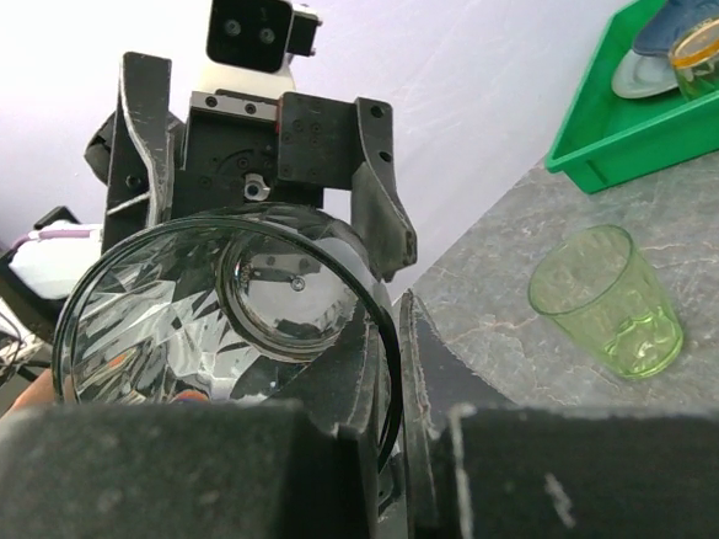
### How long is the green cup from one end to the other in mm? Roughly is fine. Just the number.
113

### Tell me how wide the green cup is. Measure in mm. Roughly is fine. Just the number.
70

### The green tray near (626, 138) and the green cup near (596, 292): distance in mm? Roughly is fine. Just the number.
216

